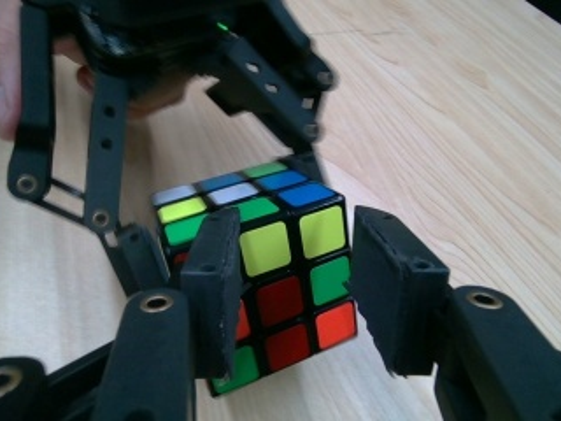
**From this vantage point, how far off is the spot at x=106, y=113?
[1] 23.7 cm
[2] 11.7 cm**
2

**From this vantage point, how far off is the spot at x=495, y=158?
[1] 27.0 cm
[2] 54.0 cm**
1

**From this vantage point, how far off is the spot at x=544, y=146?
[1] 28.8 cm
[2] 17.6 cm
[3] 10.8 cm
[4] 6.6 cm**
1

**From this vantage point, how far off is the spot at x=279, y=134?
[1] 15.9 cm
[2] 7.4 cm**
1

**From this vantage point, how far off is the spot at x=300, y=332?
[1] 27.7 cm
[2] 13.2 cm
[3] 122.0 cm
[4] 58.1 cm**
2

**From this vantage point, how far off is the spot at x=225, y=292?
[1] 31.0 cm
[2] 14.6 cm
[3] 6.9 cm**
3

